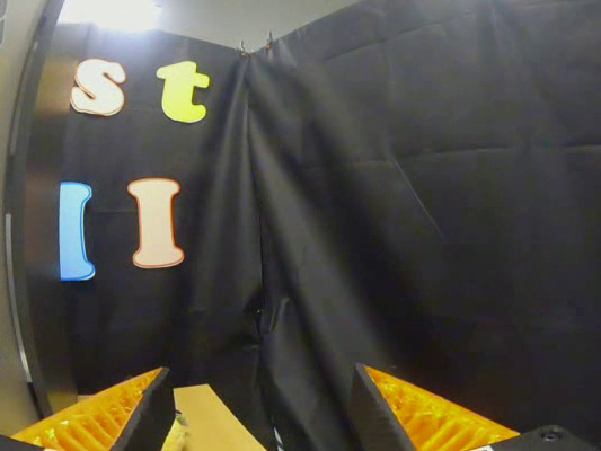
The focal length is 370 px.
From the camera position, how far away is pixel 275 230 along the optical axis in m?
1.04

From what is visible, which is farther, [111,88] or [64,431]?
[111,88]

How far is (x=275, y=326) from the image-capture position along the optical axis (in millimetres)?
1037

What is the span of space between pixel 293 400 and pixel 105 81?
3.931 ft

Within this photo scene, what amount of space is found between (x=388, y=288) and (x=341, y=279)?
14.9cm

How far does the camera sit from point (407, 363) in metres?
0.70

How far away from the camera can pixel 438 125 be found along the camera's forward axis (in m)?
0.67

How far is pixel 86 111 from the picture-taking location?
2.757 feet

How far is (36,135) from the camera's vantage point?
27.5 centimetres

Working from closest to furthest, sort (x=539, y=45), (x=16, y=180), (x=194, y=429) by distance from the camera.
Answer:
(x=16, y=180) → (x=539, y=45) → (x=194, y=429)

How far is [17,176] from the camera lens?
246 millimetres

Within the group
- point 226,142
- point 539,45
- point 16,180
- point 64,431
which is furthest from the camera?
point 226,142

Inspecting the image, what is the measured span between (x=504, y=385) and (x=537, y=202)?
1.240 feet

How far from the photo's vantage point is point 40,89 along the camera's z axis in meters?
0.25

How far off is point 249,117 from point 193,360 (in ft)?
3.18

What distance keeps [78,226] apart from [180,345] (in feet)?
1.78

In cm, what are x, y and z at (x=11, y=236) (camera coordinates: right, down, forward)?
(-25.8, 1.1, 24.6)

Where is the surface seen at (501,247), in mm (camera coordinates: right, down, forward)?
(363, 44, 574)

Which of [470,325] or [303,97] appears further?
[303,97]

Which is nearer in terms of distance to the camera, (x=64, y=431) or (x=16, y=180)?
(x=64, y=431)

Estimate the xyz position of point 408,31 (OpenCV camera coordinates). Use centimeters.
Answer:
(27.6, -53.0, 72.3)

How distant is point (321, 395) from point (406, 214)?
0.57 m

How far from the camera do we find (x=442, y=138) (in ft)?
2.18
